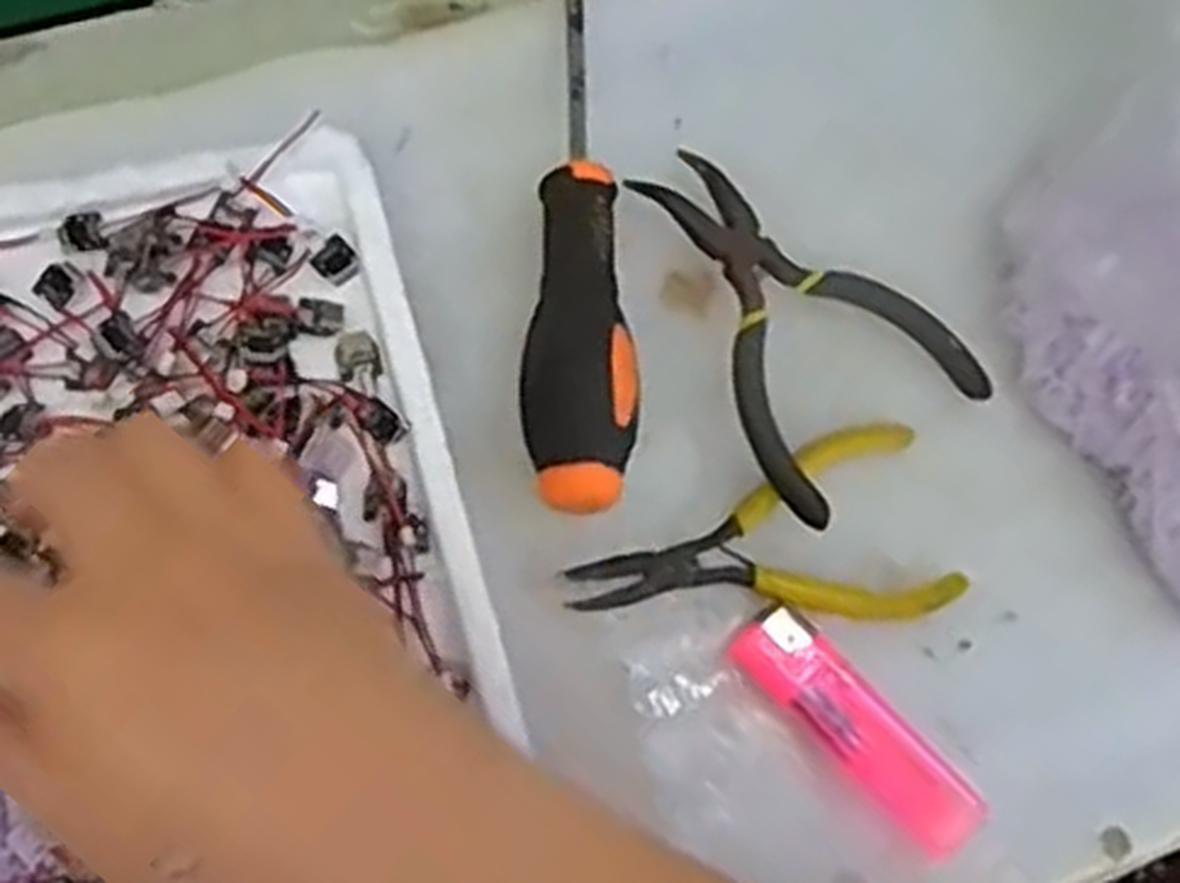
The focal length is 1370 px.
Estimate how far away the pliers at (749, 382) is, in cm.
41.9
